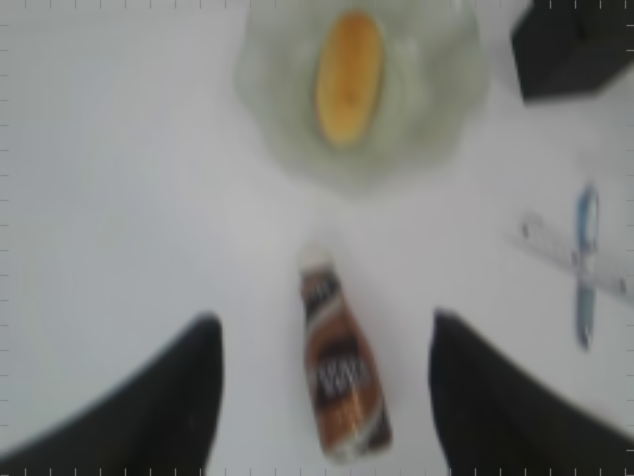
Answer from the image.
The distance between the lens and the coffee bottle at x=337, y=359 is 381 mm.
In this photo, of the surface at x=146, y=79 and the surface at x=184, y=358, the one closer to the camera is the surface at x=184, y=358.
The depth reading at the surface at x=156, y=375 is 89 mm.
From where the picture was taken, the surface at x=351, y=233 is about 452 mm away.
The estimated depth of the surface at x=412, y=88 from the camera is 474 mm.
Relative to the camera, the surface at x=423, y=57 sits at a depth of 472 mm.
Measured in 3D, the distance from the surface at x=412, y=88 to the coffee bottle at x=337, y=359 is 266 mm.
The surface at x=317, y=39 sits 470 mm from the camera.
